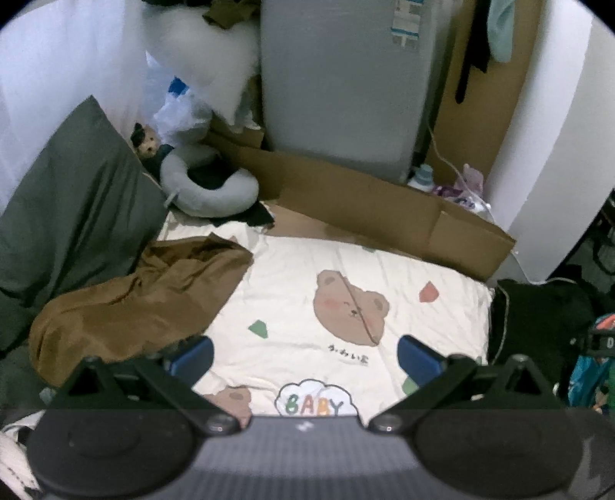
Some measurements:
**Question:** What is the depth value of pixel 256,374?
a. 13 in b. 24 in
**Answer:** b

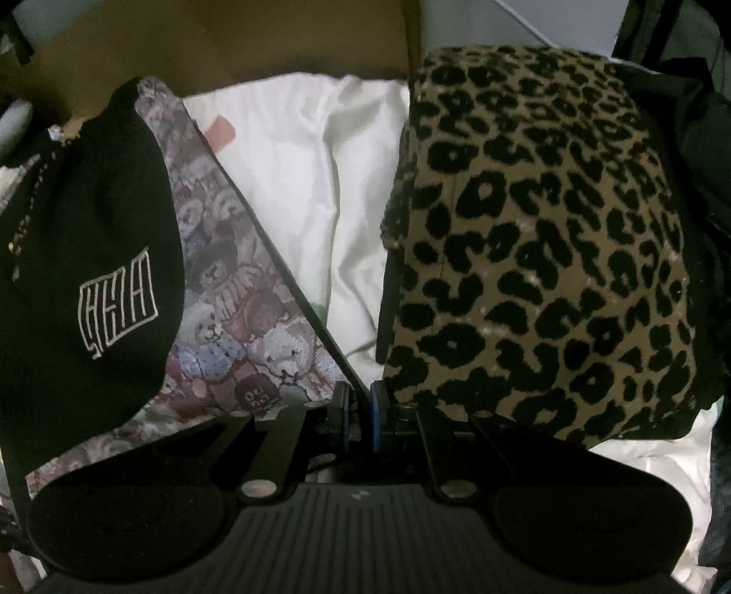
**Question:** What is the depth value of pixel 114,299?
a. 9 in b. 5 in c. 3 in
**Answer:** a

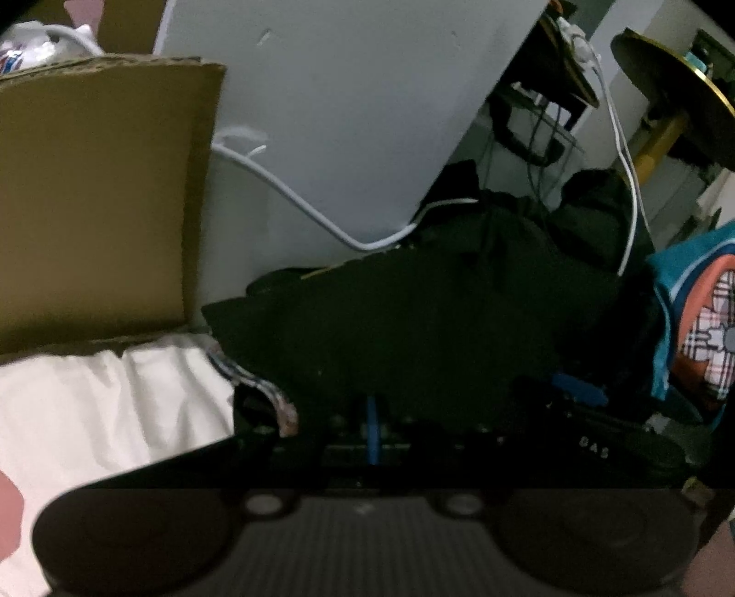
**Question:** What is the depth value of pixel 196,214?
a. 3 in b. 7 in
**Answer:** b

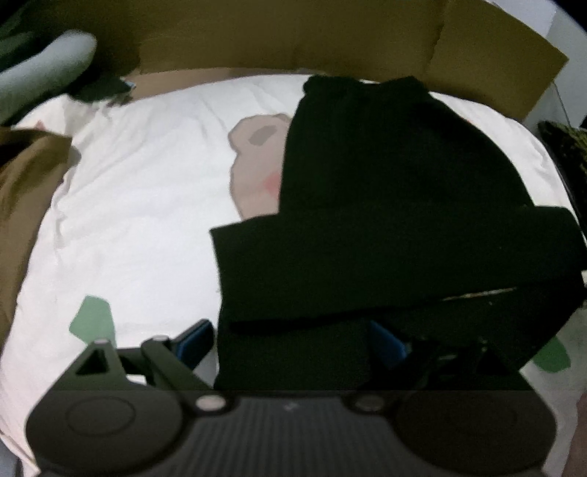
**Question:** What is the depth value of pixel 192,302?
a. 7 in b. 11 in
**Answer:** a

